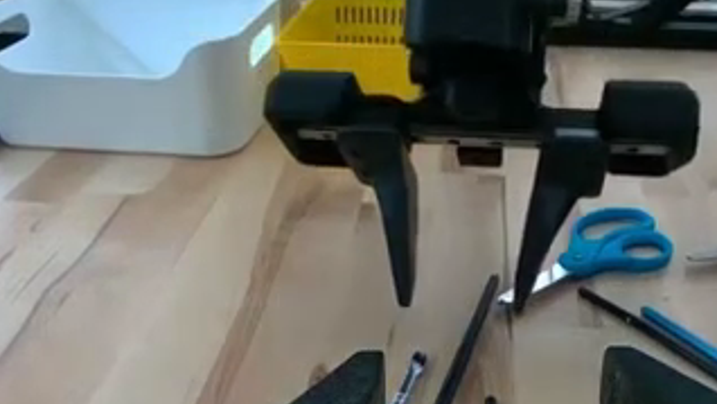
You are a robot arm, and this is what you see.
### Looking at this photo, is the surface at 138,161 or the surface at 134,276 farther from where the picture was taken?
A) the surface at 138,161 B) the surface at 134,276
A)

### How much distance separates the camera from the surface at 355,265?
A) 227 mm B) 393 mm
B)

### Taking 230 mm as the threshold, is the surface at 116,260 beyond it from the camera?
A) No B) Yes
B)

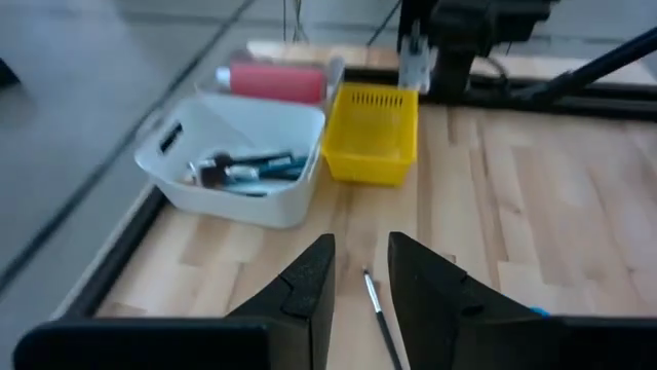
### Looking at this photo, is the surface at 371,136 or the surface at 348,196 farther from where the picture was taken?
A) the surface at 371,136 B) the surface at 348,196
A)

### How much distance separates the camera from the surface at 74,83?
A) 7280 mm B) 12701 mm C) 4173 mm D) 2392 mm
D)

### Taking 600 mm as the threshold, is the surface at 303,149 beyond it from the camera?
A) No B) Yes
A)

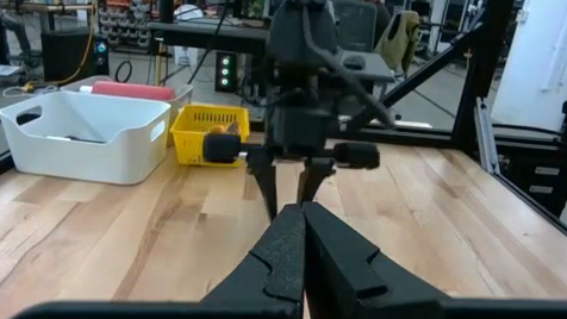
### Looking at this photo, is the surface at 172,54 or the surface at 542,39 farther from where the picture was taken?
A) the surface at 542,39 B) the surface at 172,54
A)

### How much distance separates the camera from the surface at 359,124?
A) 243 mm B) 753 mm C) 138 mm D) 427 mm
B)

### Taking 9200 mm as the threshold, is the surface at 74,17 beyond it from the camera?
A) No B) Yes
A)

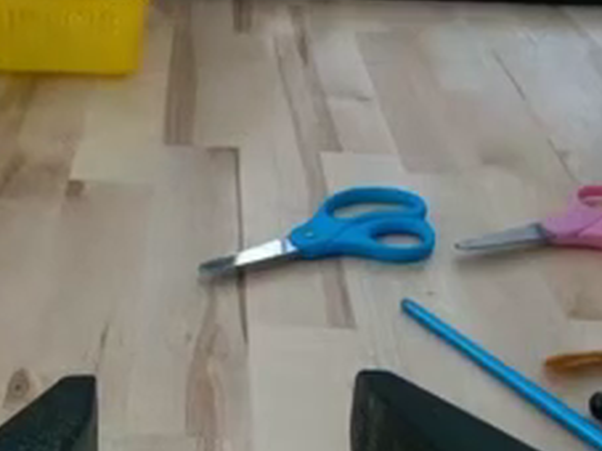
### Looking at this photo, is the surface at 6,256 or the surface at 531,25 farther from where the picture was taken?
A) the surface at 531,25 B) the surface at 6,256
A)

### How much distance separates the camera from the surface at 173,240?
A) 3026 mm B) 397 mm C) 781 mm D) 1538 mm
B)

### Taking 100 mm as the threshold, is the surface at 232,423 beyond it from the camera?
A) Yes B) No
A)

